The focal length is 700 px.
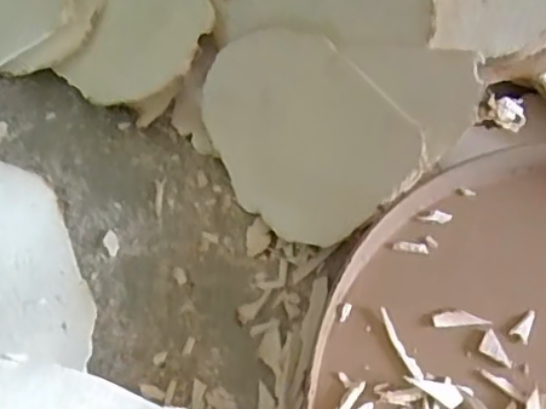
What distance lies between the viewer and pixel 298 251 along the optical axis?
425mm

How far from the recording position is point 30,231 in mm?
436

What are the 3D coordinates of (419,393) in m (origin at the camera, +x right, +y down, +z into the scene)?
(0.077, 0.100, 0.367)

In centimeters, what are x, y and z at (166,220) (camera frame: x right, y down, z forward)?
(-6.7, 1.0, 44.4)

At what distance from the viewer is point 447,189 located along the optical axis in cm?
41.9

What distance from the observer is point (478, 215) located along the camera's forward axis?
1.369 feet

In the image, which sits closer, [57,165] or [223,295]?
[223,295]

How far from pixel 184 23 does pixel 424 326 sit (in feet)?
0.791

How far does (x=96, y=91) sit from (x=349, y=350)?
240 millimetres

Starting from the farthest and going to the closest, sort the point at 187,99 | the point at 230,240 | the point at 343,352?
the point at 187,99 > the point at 230,240 > the point at 343,352

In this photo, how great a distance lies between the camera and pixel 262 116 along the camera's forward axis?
1.414ft

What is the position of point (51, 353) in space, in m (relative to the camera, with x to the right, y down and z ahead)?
(-0.123, 0.083, 0.394)

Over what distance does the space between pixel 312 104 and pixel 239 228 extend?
3.56 inches

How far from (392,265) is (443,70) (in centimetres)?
11.4

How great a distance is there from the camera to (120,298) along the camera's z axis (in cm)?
42.0

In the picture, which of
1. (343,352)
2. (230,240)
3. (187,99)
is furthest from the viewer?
(187,99)

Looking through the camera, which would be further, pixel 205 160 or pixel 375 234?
pixel 205 160

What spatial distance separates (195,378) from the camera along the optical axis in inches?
15.45

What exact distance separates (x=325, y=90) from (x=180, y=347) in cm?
17.0

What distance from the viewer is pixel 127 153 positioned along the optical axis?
1.545 ft

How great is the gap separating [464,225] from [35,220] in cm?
26.2

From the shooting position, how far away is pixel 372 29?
1.253ft

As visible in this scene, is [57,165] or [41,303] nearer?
[41,303]
